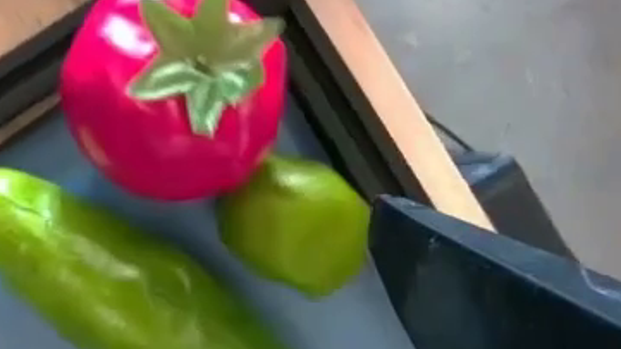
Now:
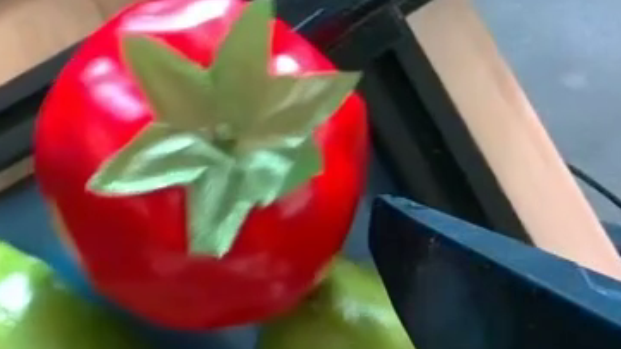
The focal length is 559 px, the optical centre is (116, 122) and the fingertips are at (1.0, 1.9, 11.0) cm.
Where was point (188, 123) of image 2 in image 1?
[179, 55]
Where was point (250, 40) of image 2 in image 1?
[215, 0]
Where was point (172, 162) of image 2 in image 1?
[172, 80]
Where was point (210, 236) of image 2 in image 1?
[203, 123]
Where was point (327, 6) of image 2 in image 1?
out of view
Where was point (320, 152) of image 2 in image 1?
[262, 70]
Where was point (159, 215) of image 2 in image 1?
[165, 114]
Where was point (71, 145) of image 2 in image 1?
[96, 77]
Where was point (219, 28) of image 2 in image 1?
out of view
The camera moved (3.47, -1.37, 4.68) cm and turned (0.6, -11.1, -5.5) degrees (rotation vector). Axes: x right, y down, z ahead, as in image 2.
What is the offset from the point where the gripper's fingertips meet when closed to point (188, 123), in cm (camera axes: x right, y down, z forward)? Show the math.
In image 1: (179, 55)
Lens distortion: small
Corrected for the turn = (179, 55) rotated by (-0.6, 11.1, 5.5) degrees = (299, 70)
Shift in x = 299 - 188 = 111 px
Pixels from centre = 299 - 116 = 183 px
Depth = (focal length × move right - pixels from centre × move ahead) / shift = (559 × 3.47 - 183 × 4.68) / 111 = (1939.73 - 856.44) / 111 = 1083.29 / 111 = 9.8 cm
Right of the camera = (x - centre x) × depth / focal length = (188 - 116) × 9.8 / 559 = 1.3 cm
Down from the camera = (y - centre y) × depth / focal length = (123 - 122) × 9.8 / 559 = 0.0 cm
Offset = (right, down, depth) - fingertips = (1.3, 0.0, 9.8) - (1.0, 1.9, 11.0) = (0.3, -1.9, -1.2) cm
Between the fingers? no
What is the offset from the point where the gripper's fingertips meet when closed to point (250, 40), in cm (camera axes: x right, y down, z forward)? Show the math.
In image 1: (215, 0)
Lens distortion: small
Corrected for the turn = (215, 0) rotated by (-0.6, 11.1, 5.5) degrees = (344, 15)
Shift in x = 344 - 250 = 94 px
Pixels from centre = 344 - 116 = 228 px
Depth = (focal length × move right - pixels from centre × move ahead) / shift = (559 × 3.47 - 228 × 4.68) / 94 = (1939.73 - 1067.04) / 94 = 872.69 / 94 = 9.3 cm
Right of the camera = (x - centre x) × depth / focal length = (250 - 116) × 9.3 / 559 = 2.2 cm
Down from the camera = (y - centre y) × depth / focal length = (40 - 122) × 9.3 / 559 = -1.4 cm
Offset = (right, down, depth) - fingertips = (2.2, -1.4, 9.3) - (1.0, 1.9, 11.0) = (1.2, -3.3, -1.7) cm
Between the fingers? no
